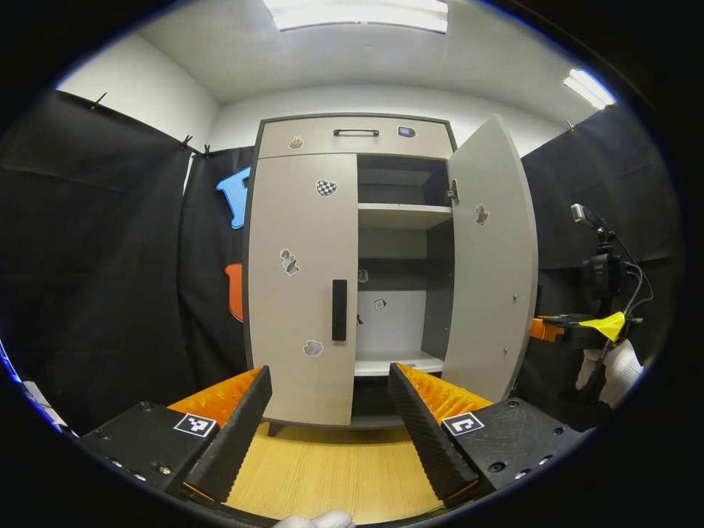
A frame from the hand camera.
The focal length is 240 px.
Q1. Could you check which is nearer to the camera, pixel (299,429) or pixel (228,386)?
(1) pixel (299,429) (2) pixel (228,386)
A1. 2

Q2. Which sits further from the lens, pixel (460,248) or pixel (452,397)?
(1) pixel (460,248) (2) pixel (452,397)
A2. 1

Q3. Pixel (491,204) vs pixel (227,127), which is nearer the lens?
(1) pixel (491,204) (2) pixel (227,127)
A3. 1

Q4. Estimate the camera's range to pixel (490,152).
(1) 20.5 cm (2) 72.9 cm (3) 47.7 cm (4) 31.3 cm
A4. 4

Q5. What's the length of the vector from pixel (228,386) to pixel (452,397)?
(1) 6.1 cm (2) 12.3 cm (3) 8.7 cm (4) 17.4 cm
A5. 2

